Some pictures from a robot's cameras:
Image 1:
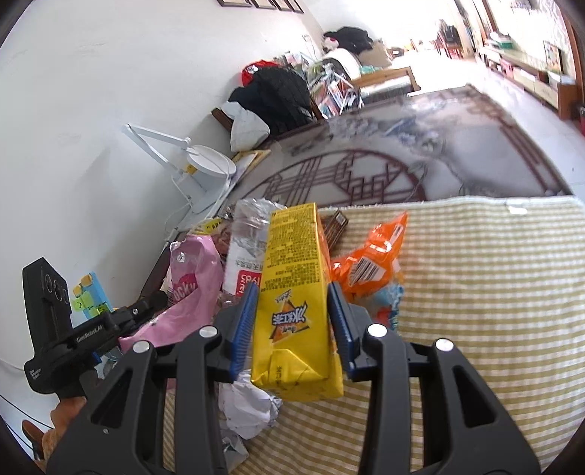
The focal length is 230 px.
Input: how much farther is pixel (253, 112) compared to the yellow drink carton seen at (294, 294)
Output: 0.648 metres
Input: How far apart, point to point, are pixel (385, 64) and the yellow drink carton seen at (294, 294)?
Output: 3.336 metres
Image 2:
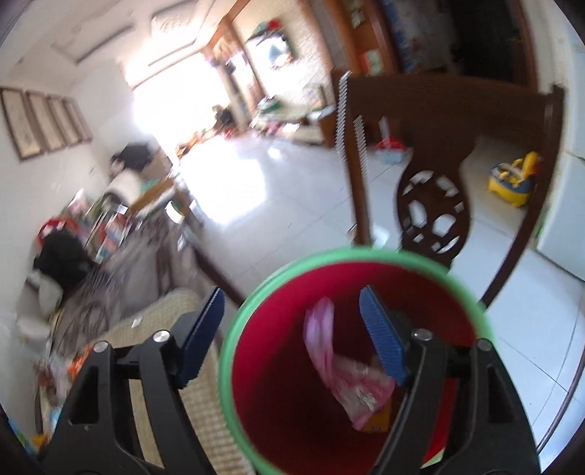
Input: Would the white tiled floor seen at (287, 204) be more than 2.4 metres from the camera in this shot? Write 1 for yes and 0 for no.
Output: 0
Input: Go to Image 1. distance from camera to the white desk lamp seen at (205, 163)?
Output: 0.581 metres
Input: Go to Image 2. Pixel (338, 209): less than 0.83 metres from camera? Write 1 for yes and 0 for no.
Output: 0
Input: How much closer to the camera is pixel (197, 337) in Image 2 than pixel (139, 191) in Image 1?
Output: 0.468 metres
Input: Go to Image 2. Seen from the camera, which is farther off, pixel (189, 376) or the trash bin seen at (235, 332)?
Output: the trash bin seen at (235, 332)
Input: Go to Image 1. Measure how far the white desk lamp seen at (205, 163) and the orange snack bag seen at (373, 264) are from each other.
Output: 0.556 metres
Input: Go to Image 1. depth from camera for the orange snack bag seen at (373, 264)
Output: 0.174 metres
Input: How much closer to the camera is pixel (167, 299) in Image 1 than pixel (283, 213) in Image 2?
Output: 1.618 metres
